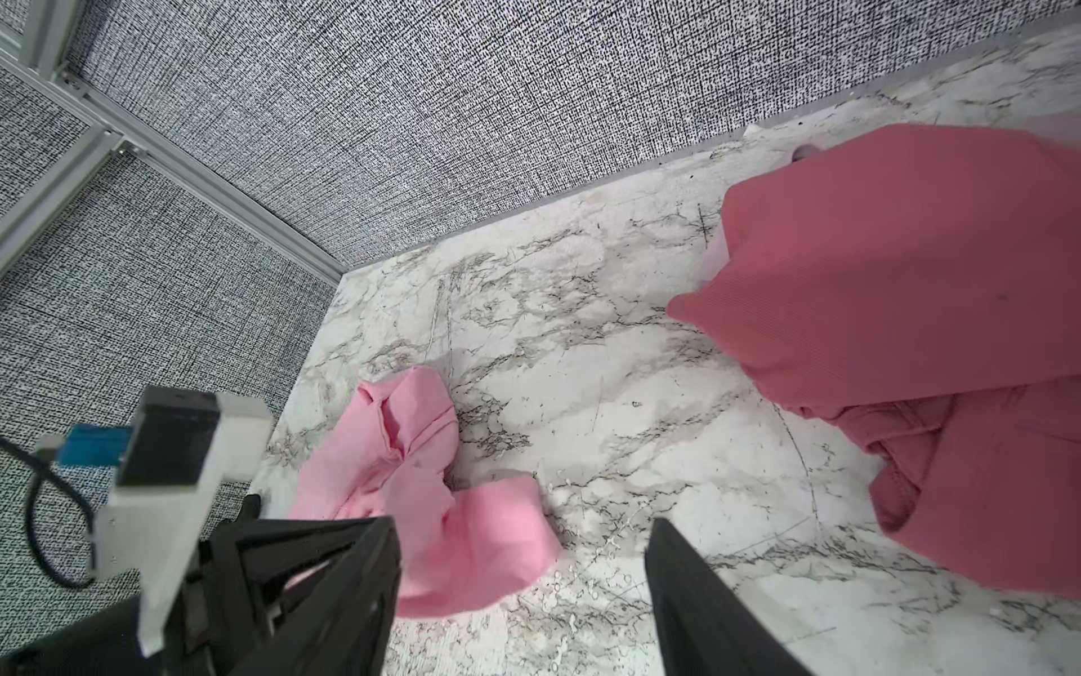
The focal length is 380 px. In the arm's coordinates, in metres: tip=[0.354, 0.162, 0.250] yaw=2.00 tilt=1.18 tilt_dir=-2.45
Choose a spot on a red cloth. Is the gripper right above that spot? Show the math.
Red cloth: at (907, 292)
Where the gripper would land: (707, 593)
Gap right in the picture ≈ 0.146 m
Gap up in the picture ≈ 0.108 m
Picture right, in the arm's axes = (cos(yaw), sin(yaw)) = (cos(2.00), sin(2.00)) = (-0.416, 0.909)
Picture up, in the arm's axes = (-sin(yaw), cos(yaw)) = (-0.909, -0.416)
Move = gap right × picture right + gap up × picture up = 0.146 × (-0.416, 0.909) + 0.108 × (-0.909, -0.416) = (-0.159, 0.088) m
New position = tip + move = (0.354, 0.162) + (-0.159, 0.088) = (0.195, 0.250) m
Distance to move = √((-0.159)² + 0.088²) = 0.182 m
Lined up (within 0.02 m)? 0.182 ≥ 0.02, so no
